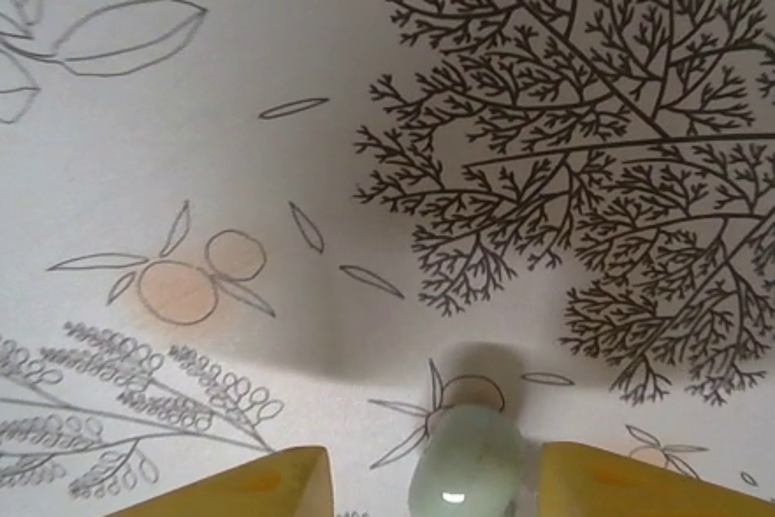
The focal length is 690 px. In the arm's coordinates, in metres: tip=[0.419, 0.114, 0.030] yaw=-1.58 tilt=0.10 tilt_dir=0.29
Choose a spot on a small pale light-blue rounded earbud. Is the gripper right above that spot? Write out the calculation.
Small pale light-blue rounded earbud: pixel (470, 468)
Spot straight below the gripper: (436, 435)
Error right in the picture ≈ 0.005 m
Error up in the picture ≈ -0.003 m
Picture right, in the arm's axes = (cos(yaw), sin(yaw)) = (cos(-1.58), sin(-1.58)) = (-0.009, -1.000)
Picture up, in the arm's axes = (-sin(yaw), cos(yaw)) = (1.000, -0.009)
Move = error right * picture right + error up * picture up = 0.005 * (-0.009, -1.000) + (-0.003) * (1.000, -0.009) = (-0.003, -0.005) m
Target = tip + move = (0.419, 0.114) + (-0.003, -0.005) = (0.416, 0.109) m
Length of the move = sqrt((-0.003)^2 + (-0.005)^2) = 0.006 m
Lined up (within 0.02 m)? 0.006 < 0.02, so yes
